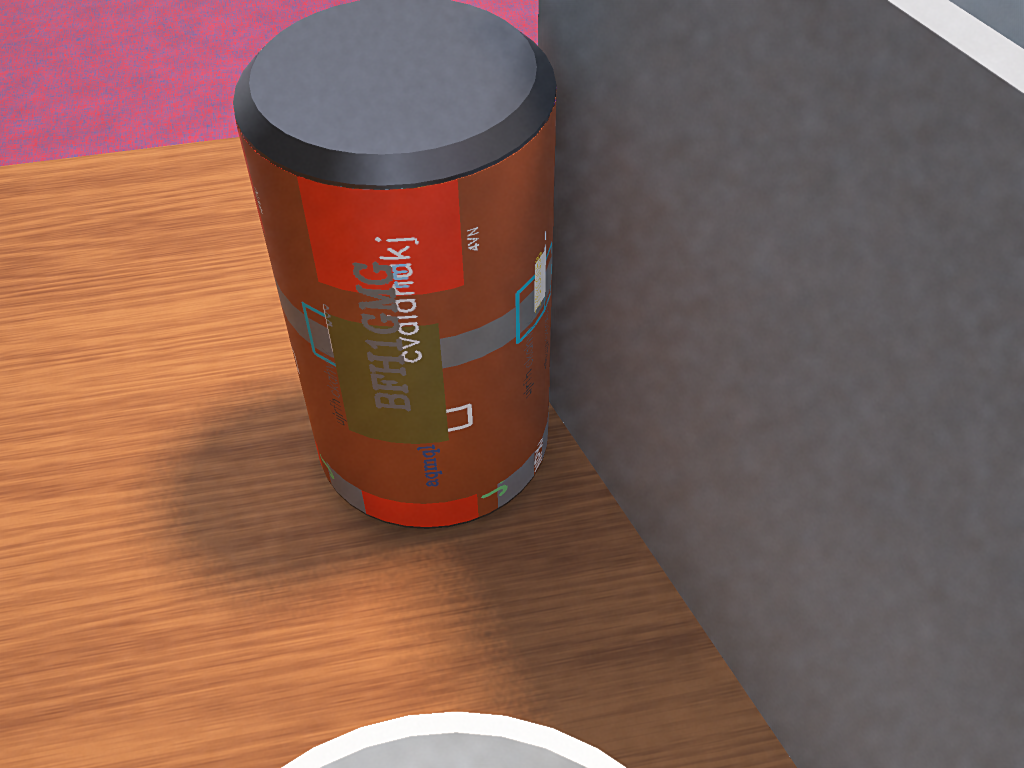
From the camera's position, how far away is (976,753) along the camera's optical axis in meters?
0.170

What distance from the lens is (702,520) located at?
9.37 inches

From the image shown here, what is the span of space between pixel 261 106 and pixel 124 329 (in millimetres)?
156

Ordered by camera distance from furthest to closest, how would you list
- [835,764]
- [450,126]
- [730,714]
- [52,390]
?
1. [52,390]
2. [730,714]
3. [835,764]
4. [450,126]

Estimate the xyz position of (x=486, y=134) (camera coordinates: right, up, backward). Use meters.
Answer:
(-0.005, 0.047, -0.195)

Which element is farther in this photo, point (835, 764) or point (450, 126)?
point (835, 764)

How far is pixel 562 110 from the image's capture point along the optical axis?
231mm

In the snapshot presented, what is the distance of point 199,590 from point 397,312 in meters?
0.105

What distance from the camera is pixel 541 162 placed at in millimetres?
210

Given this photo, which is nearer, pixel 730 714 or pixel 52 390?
pixel 730 714

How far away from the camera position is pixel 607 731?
0.243 m

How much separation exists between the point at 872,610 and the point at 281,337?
0.681ft

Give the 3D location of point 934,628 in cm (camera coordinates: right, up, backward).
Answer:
(6.9, -4.0, -16.9)

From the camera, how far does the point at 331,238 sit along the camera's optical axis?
20.3 cm

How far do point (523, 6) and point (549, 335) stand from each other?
2.032m

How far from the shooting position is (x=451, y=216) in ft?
0.653

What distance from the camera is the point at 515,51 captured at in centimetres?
21.3

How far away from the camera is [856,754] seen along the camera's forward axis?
20.8cm

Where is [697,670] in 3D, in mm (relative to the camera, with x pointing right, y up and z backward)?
(45, -70, -253)

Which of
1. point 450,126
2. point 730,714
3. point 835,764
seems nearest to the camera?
point 450,126

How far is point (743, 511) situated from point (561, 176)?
89 millimetres

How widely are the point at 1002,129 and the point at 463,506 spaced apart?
177mm
